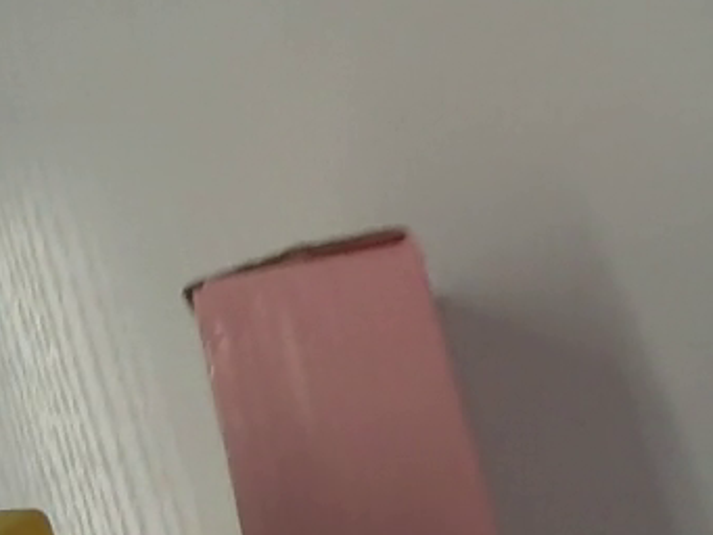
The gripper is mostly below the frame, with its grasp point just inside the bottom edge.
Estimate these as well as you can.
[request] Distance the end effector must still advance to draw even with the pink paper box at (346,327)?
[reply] 0.044 m
